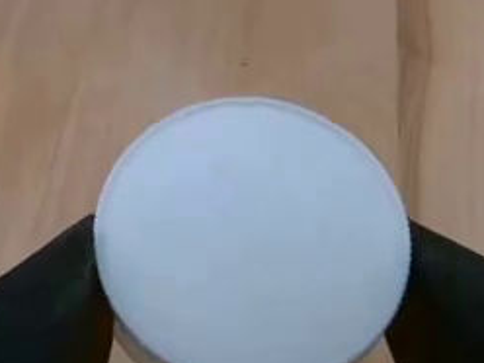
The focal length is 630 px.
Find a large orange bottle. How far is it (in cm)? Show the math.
Pixel: (248, 266)
Edge pixels: (135, 139), (357, 361)
Span in the image = √((357 − 135)² + (361 − 139)²) = 314 px
Real span ≈ 4.4 cm
Depth = focal length × real span ÷ span in the image = 630 × 4.4 ÷ 314 = 8.8 cm
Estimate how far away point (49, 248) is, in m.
0.089
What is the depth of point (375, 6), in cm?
19.6
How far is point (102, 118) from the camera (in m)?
0.181
